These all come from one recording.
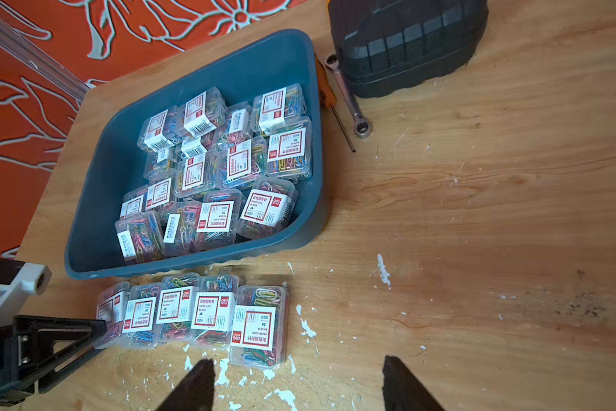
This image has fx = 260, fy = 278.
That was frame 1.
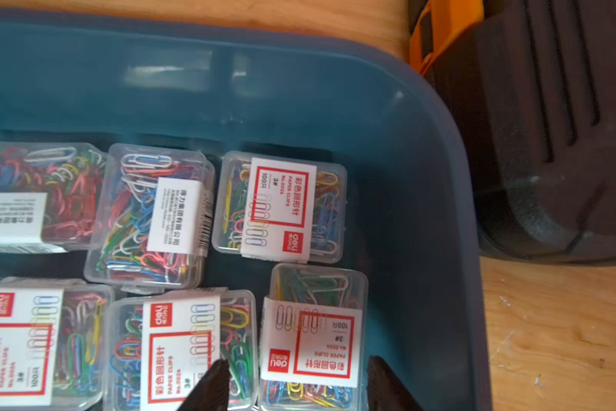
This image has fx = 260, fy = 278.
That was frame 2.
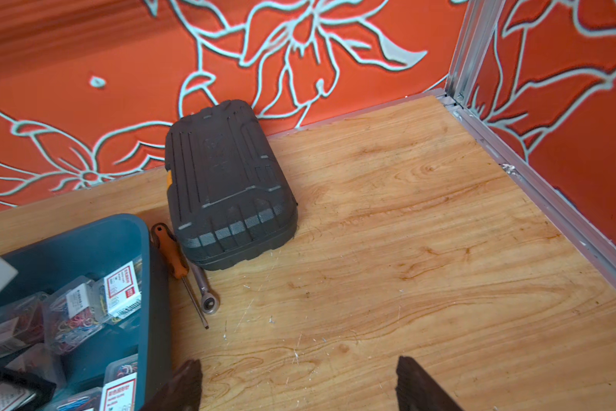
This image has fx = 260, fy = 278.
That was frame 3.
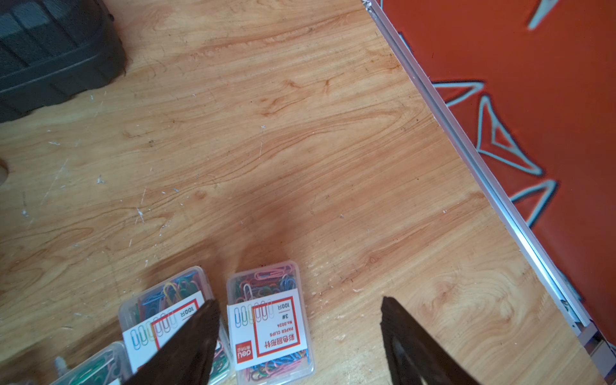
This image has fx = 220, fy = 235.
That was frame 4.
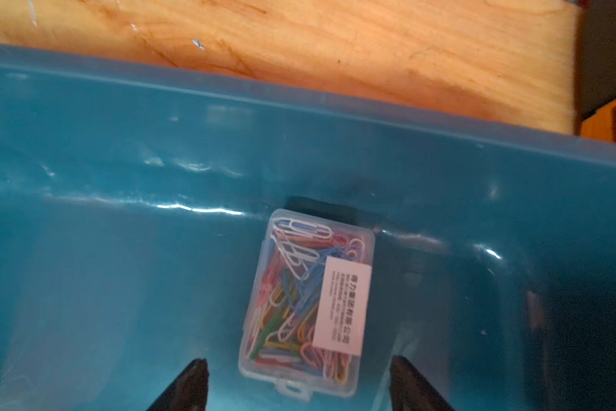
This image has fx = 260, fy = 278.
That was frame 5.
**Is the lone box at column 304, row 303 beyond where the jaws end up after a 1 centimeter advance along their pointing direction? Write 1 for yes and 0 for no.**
1

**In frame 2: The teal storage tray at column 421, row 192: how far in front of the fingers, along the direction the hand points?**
approximately 4.5 centimeters

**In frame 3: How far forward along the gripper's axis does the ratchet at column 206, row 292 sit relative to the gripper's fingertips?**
approximately 17.5 centimeters

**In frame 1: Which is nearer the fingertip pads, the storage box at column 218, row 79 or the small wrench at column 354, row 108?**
the small wrench

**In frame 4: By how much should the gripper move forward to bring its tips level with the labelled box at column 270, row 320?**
approximately 3.0 centimeters

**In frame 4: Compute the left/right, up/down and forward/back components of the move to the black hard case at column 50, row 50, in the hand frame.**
left: 18.0 centimeters, up: 10.1 centimeters, forward: 11.2 centimeters

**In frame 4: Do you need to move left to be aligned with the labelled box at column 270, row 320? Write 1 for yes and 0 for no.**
1

